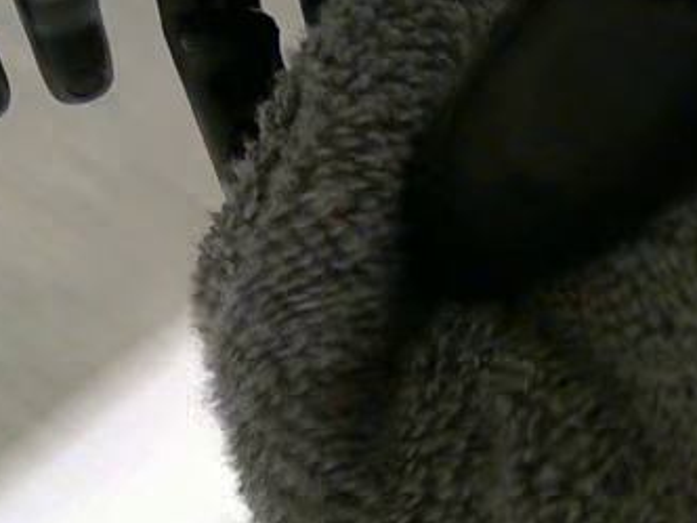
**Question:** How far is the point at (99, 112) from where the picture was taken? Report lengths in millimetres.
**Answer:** 584 millimetres

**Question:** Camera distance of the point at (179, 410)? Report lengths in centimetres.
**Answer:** 50 centimetres

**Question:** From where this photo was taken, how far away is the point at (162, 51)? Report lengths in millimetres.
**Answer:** 598 millimetres

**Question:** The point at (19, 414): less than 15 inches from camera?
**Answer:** no

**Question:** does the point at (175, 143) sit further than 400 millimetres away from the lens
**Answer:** yes

